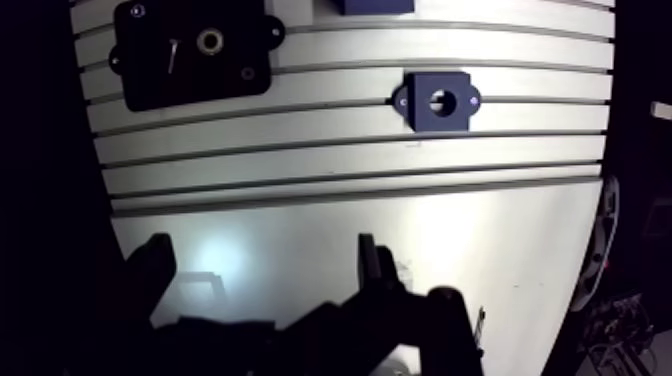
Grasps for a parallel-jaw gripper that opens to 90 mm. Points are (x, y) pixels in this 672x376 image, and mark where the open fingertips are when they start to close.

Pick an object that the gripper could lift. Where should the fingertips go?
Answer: [[416, 66], [424, 133]]

